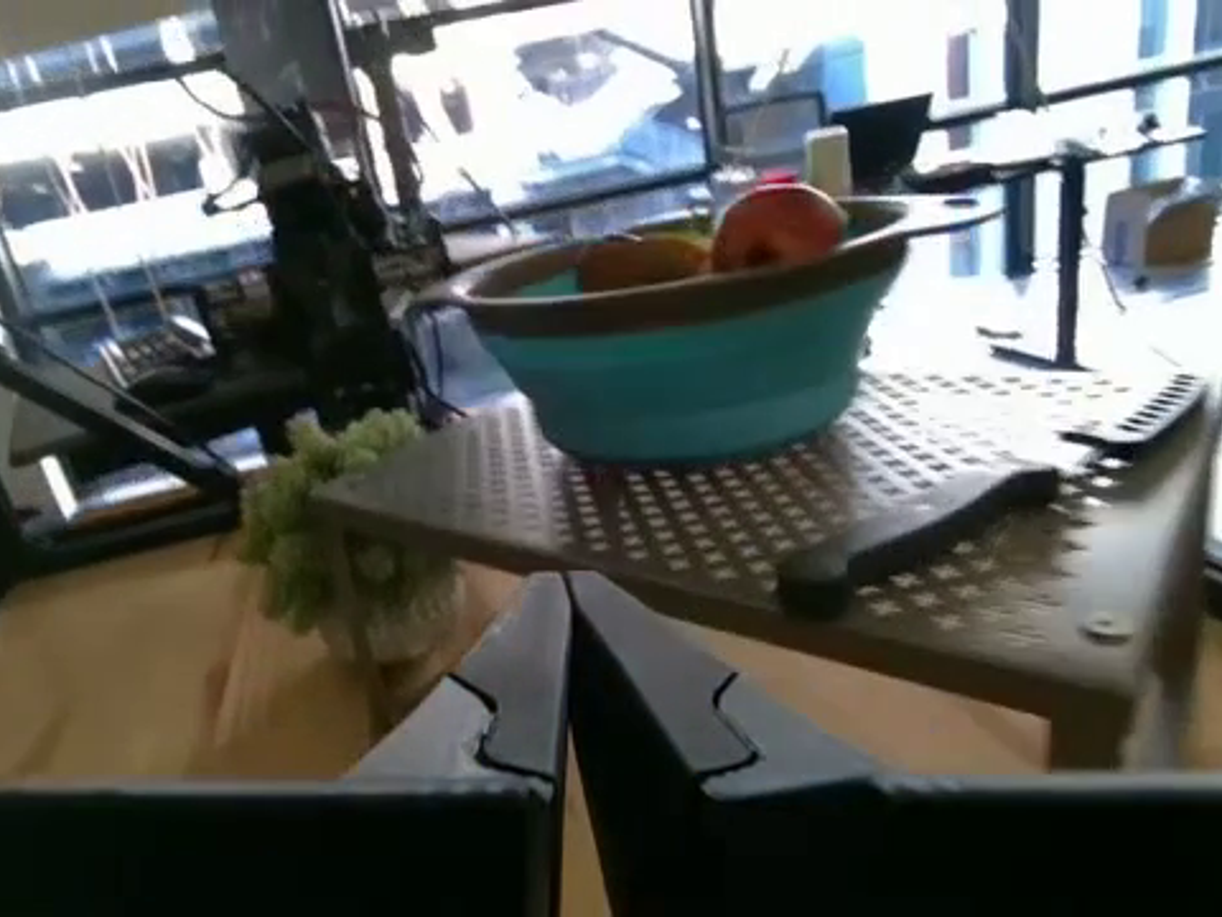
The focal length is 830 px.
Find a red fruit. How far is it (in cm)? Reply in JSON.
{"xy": [782, 225], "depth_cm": 27.5}
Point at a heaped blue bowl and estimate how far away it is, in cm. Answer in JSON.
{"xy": [688, 370], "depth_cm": 28.5}
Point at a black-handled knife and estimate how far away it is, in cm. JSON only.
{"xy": [884, 546], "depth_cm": 22.5}
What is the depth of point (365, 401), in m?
0.742
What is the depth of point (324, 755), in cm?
41.8
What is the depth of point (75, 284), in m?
3.396
